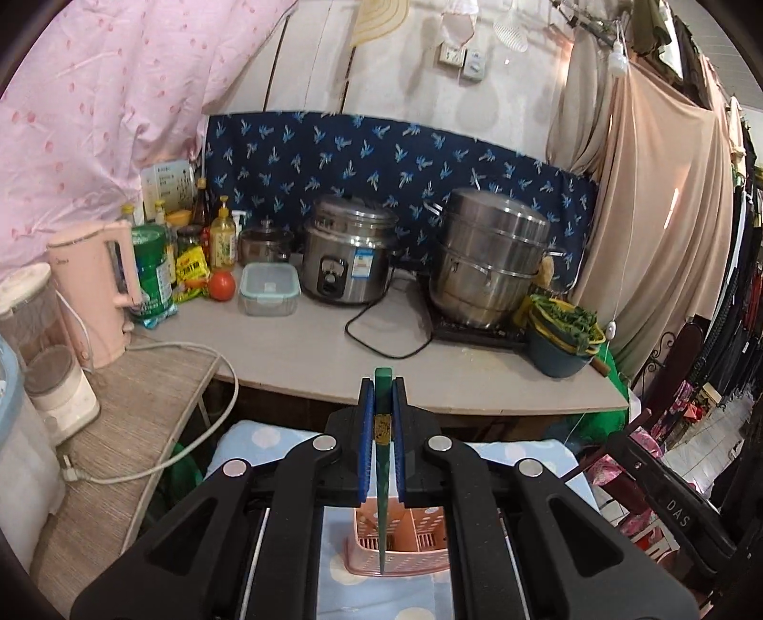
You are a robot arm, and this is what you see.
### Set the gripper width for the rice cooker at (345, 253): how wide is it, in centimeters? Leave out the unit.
22.3

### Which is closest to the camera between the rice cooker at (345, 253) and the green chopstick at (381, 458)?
green chopstick

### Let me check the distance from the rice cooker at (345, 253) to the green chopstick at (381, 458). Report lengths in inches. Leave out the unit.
24.0

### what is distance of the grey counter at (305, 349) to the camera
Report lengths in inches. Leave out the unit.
23.4

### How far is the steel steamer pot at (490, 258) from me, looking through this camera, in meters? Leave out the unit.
0.624

